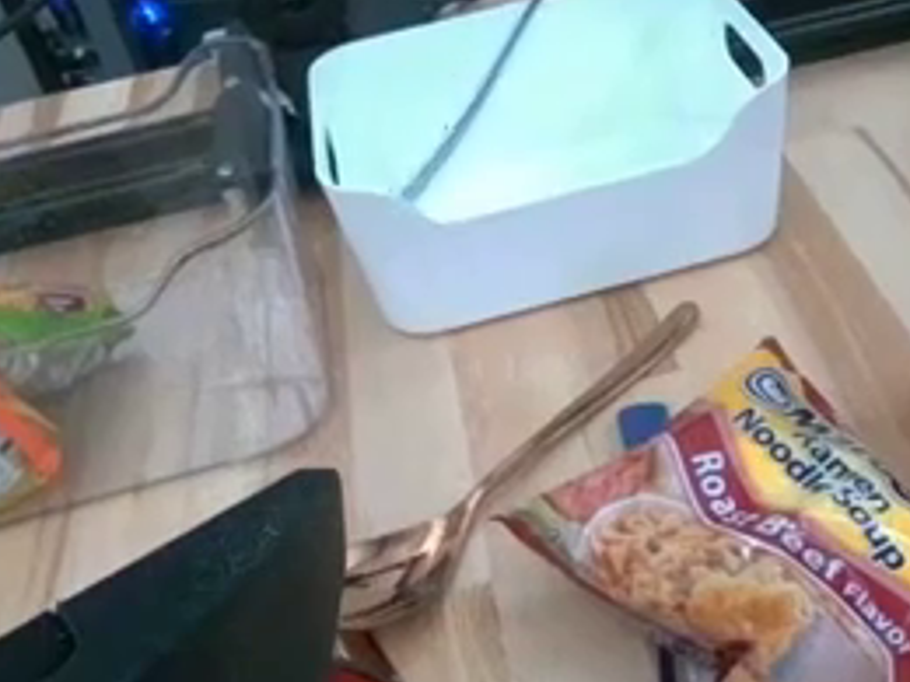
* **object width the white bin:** 18.5 centimeters
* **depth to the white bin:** 47.0 centimeters
